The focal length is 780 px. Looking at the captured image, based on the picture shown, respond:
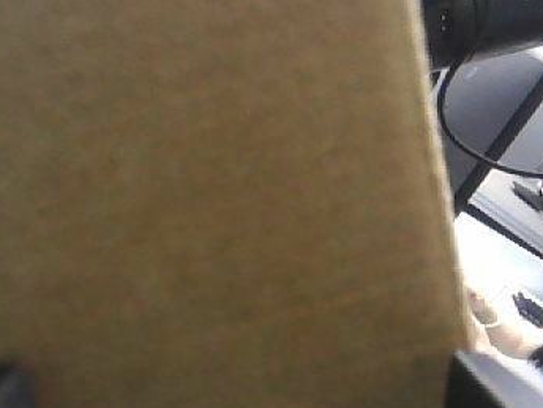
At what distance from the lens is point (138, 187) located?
10.6cm

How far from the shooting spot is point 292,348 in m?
0.118

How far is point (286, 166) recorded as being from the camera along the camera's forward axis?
108mm

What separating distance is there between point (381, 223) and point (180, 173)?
30 millimetres

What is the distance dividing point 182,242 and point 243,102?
0.072 feet

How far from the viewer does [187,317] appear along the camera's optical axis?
0.114 m

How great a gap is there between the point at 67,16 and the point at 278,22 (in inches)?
1.06

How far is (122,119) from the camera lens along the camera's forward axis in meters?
0.103

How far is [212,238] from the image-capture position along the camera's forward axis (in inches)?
4.34

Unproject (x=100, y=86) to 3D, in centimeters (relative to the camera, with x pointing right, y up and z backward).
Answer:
(-2.2, 1.5, -10.1)

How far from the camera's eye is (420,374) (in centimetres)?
12.2

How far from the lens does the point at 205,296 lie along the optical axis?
4.47 inches

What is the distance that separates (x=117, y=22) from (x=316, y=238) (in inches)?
1.59

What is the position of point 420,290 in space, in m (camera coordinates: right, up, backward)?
(0.022, -0.013, -0.117)

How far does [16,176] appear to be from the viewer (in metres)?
0.104

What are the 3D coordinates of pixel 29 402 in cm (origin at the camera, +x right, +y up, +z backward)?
(-3.5, -2.9, -11.2)

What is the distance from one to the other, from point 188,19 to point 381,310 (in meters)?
0.051

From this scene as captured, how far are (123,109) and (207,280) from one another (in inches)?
1.09
